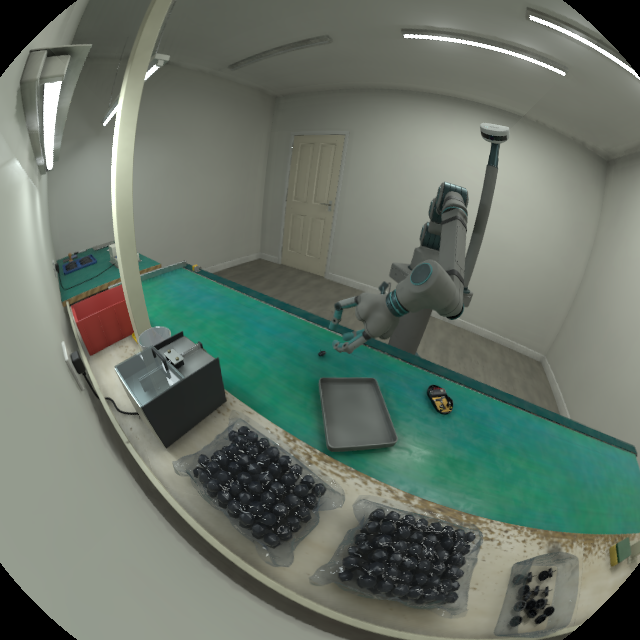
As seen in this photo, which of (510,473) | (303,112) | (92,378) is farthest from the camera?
(303,112)

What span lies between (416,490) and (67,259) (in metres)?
2.56

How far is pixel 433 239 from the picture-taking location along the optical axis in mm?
946

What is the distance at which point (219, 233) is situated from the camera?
294.4 cm

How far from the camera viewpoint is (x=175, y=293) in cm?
90.9

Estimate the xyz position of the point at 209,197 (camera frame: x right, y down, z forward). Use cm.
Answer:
(-138.6, -153.6, 255.2)

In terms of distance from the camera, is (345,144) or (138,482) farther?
(345,144)

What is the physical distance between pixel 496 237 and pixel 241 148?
3341 mm

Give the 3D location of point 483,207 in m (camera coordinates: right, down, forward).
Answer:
(0.656, -0.452, 0.744)

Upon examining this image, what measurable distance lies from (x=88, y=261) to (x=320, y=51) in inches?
103.87

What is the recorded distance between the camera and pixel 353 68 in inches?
59.79

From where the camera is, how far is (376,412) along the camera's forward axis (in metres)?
0.53

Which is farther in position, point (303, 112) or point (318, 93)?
point (303, 112)

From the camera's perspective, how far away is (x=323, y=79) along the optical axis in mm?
1863

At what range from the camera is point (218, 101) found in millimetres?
1891

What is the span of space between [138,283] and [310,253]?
9.957 feet

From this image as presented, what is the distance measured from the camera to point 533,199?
1629mm

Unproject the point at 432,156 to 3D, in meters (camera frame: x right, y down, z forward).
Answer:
(1.239, -1.801, 2.042)

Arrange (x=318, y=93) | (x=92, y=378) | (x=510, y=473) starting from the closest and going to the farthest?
(x=510, y=473), (x=92, y=378), (x=318, y=93)

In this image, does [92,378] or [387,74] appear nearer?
[92,378]

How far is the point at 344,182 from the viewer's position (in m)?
2.69

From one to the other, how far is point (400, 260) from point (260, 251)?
226.1 cm

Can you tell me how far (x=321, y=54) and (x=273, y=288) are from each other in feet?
8.93
